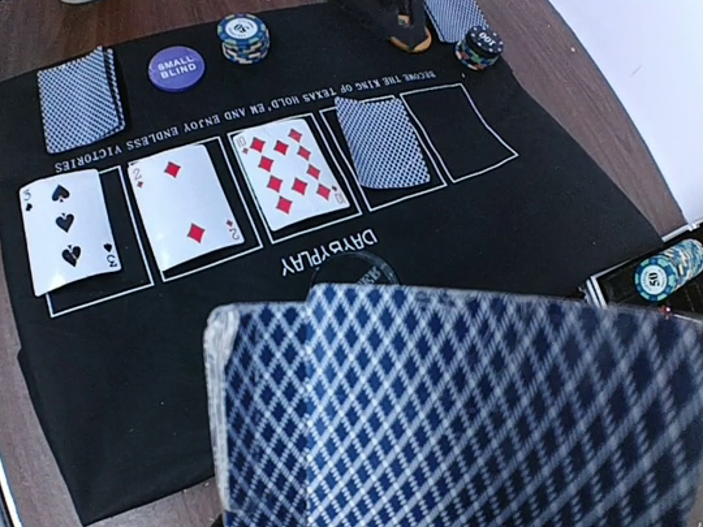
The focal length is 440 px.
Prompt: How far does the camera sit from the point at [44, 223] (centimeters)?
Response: 24.1 centimeters

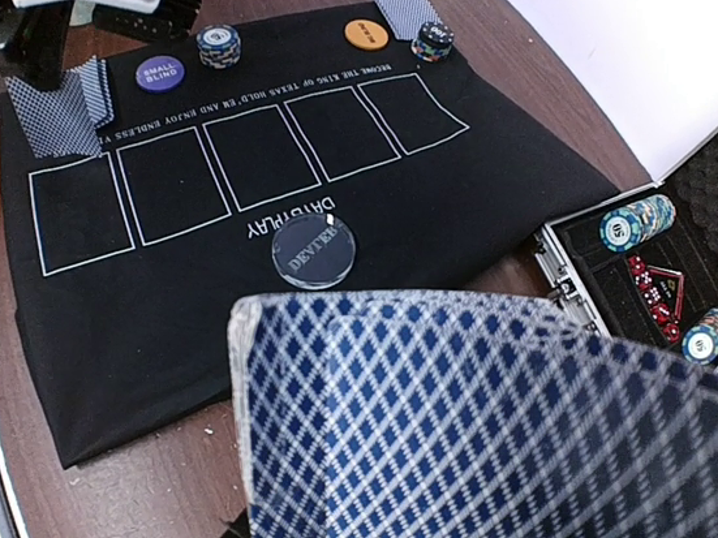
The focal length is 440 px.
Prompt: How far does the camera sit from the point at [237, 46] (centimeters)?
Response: 37.6 centimeters

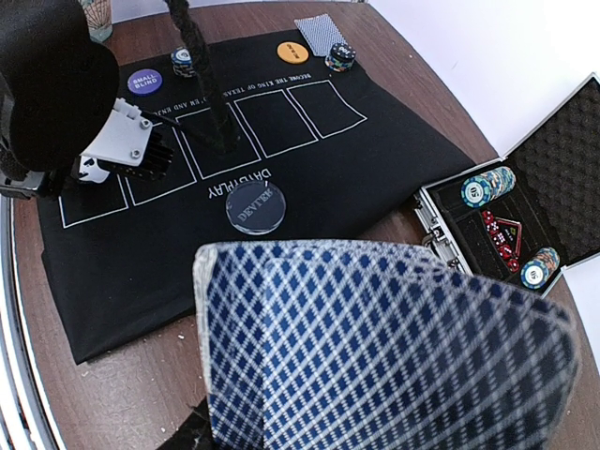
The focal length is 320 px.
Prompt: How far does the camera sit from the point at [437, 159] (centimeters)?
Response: 35.1 centimeters

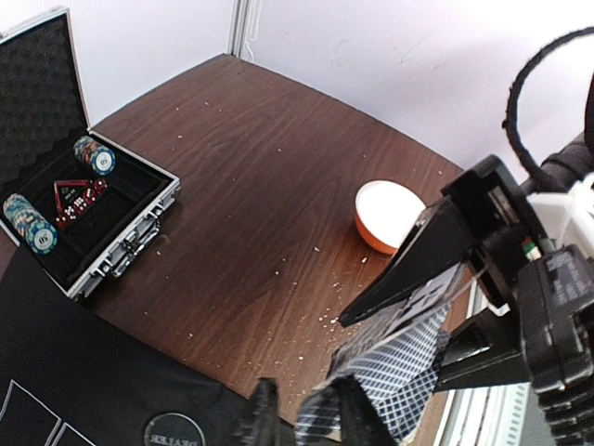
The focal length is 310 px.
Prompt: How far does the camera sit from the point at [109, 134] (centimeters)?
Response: 44.8 centimeters

